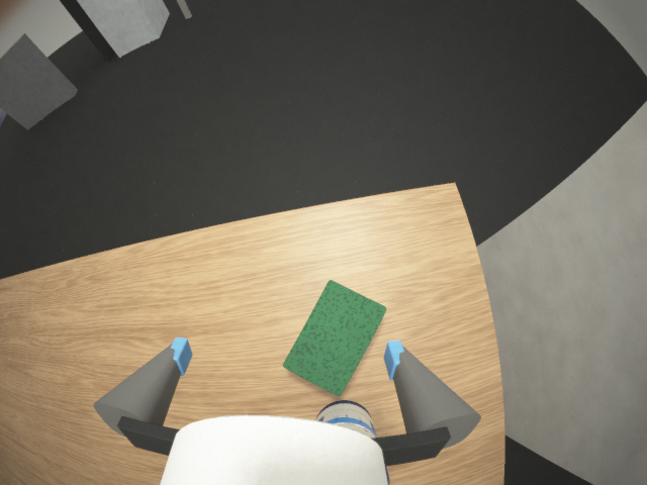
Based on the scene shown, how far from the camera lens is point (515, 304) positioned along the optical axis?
0.683 metres

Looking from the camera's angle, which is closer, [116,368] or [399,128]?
[116,368]

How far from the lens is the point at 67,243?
1246 millimetres

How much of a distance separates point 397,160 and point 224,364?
1142 mm

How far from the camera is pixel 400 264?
334mm

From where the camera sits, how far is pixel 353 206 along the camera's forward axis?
0.359m

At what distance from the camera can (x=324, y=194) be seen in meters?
1.197

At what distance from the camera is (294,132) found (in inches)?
51.41

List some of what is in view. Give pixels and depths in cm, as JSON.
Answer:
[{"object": "sponge", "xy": [335, 337], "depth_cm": 28.0}]

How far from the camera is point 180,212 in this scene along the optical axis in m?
1.227

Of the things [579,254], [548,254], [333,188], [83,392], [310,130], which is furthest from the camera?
[310,130]

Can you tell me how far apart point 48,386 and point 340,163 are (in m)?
1.264

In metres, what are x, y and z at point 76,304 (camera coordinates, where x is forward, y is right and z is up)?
(0.345, -0.412, -0.106)

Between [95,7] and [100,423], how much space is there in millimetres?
2852

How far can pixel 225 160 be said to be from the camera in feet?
4.236

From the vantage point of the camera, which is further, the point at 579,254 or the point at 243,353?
the point at 579,254

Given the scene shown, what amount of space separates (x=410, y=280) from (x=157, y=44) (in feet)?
8.955

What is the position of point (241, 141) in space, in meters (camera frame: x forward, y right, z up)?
(1.316, -0.402, 0.500)
